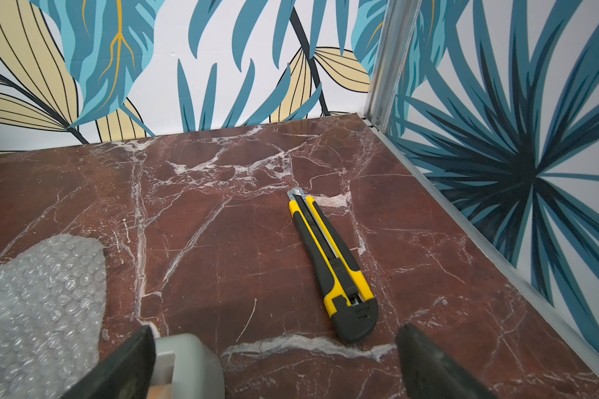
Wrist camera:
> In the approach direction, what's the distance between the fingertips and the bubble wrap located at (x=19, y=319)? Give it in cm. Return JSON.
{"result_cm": 7.4}
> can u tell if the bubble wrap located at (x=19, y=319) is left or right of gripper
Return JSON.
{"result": "left"}
